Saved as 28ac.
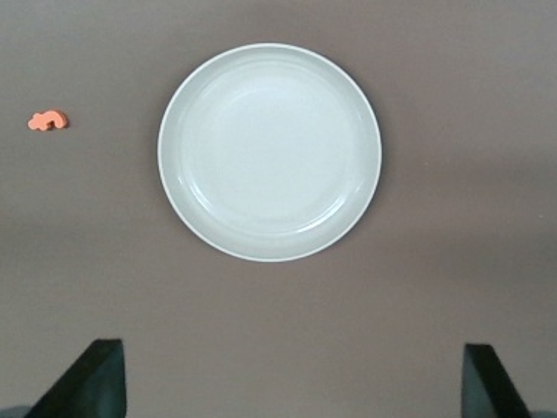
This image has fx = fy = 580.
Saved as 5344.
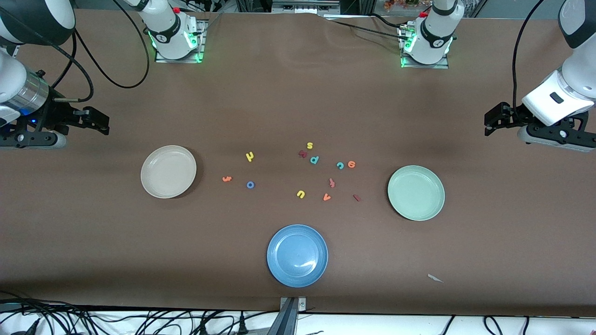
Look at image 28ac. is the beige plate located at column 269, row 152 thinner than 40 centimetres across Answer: Yes
